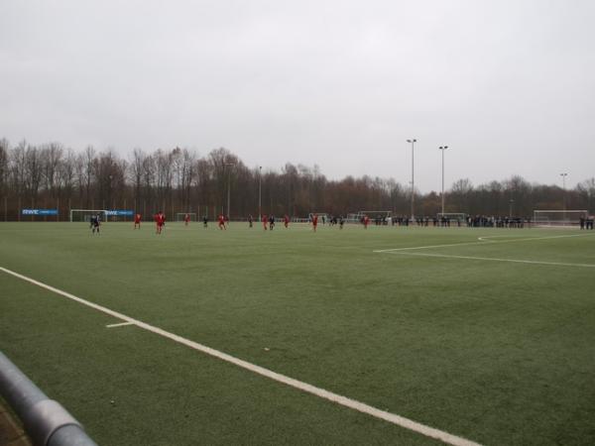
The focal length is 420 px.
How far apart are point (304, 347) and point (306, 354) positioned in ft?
0.87

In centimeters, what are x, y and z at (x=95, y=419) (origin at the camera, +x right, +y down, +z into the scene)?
(-165, 161, 345)

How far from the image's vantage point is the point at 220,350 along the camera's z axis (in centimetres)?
517

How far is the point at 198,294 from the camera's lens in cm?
876

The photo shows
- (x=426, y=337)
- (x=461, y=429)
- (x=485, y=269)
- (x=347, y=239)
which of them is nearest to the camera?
(x=461, y=429)

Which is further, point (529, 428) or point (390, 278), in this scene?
point (390, 278)

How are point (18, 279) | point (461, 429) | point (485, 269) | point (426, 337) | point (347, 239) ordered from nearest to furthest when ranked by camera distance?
point (461, 429) → point (426, 337) → point (18, 279) → point (485, 269) → point (347, 239)

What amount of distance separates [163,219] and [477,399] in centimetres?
3647

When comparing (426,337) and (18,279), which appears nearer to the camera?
(426,337)

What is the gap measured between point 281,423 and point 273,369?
1153 millimetres

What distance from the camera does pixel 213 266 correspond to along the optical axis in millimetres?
13633

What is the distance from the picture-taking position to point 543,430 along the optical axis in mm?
3254

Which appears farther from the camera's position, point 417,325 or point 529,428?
point 417,325

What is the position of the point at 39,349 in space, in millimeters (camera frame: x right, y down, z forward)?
(-3199, 1566, 5207)

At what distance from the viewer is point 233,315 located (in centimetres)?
695

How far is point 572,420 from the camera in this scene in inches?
134

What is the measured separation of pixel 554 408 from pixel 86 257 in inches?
637

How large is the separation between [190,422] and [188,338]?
234 cm

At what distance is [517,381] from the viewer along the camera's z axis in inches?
167

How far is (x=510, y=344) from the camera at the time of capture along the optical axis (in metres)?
5.46

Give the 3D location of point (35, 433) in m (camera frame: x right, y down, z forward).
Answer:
(-1.15, 0.92, 1.84)

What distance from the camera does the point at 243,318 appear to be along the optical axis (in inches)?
266

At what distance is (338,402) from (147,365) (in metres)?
2.25
